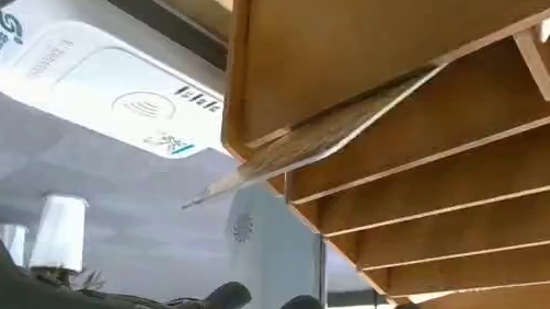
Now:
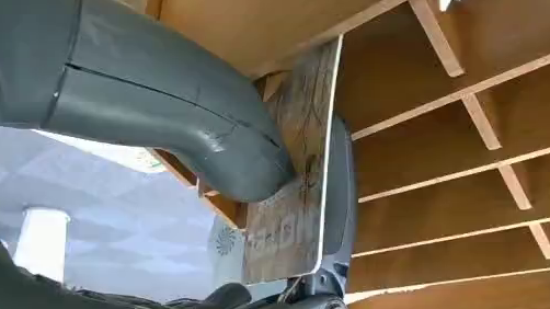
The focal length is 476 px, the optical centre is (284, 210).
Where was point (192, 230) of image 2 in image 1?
[209, 217]
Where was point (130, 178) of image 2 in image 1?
[148, 164]
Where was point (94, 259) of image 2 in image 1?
[112, 245]
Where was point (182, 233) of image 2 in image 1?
[199, 220]
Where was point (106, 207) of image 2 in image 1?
[124, 194]
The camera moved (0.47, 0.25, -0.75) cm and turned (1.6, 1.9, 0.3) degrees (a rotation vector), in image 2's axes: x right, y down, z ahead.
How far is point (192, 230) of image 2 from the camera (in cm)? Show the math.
Match in image 1: (209, 217)
Lens distortion: small
Without the rotation = (209, 217) rotated by (-1.6, -1.9, -0.3) degrees = (193, 231)
Shift in x = 193 - 192 = 1 px, too small to triangulate
Estimated depth ~ 301.5 cm
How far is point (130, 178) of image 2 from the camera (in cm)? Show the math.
Match in image 1: (148, 164)
Lens distortion: small
Without the rotation = (148, 164) rotated by (-1.6, -1.9, -0.3) degrees = (131, 178)
Shift in x = 131 - 130 = 1 px, too small to triangulate
Estimated depth ~ 225.5 cm
